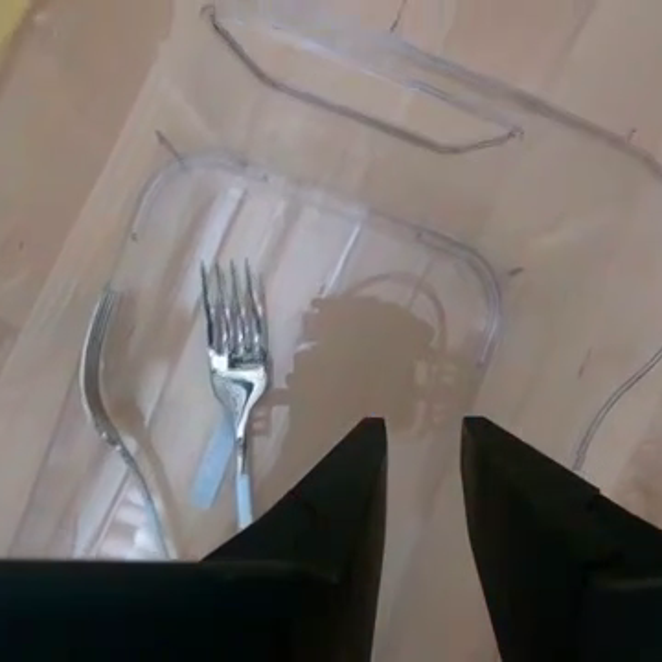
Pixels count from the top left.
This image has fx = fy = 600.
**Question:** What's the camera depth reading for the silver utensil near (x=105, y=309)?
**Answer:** 22.4 centimeters.

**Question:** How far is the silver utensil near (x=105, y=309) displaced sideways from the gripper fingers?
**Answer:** Around 10.9 centimeters left.

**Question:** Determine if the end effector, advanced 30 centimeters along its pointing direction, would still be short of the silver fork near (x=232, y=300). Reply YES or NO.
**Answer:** NO

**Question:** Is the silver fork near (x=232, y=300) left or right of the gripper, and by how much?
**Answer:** 6.1 centimeters left, roughly.

